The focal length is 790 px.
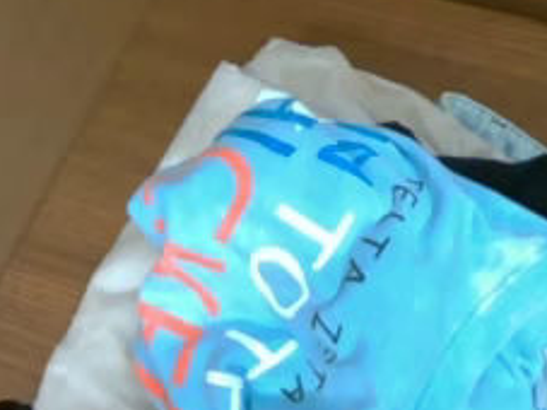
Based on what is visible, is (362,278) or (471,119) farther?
(471,119)

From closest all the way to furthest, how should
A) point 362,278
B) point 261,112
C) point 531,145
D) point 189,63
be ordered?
point 362,278
point 261,112
point 531,145
point 189,63

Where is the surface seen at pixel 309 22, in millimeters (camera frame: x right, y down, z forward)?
(28, -135, 582)

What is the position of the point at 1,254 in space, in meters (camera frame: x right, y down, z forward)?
(-0.175, 0.032, 0.557)

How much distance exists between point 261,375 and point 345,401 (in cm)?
4.2

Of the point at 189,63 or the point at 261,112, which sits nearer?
the point at 261,112

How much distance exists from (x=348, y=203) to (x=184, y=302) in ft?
0.29

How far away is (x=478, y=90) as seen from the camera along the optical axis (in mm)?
528

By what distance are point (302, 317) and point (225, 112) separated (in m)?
0.18

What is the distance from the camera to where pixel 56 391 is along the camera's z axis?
46.4 centimetres

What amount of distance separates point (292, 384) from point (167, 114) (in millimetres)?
283

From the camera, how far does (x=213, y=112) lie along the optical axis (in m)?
0.49

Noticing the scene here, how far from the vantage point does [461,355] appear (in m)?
0.33

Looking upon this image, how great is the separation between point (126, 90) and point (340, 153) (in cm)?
27.3

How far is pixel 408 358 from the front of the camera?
333mm

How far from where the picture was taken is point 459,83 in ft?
1.75

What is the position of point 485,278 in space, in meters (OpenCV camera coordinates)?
(0.094, 0.033, 0.339)

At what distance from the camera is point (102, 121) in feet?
1.94

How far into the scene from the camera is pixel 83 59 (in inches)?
22.28

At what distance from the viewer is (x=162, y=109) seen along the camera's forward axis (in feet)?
1.91

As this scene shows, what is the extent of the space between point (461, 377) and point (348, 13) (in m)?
0.33

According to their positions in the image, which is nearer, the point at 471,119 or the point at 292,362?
the point at 292,362

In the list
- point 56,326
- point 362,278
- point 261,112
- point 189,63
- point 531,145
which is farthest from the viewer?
point 189,63
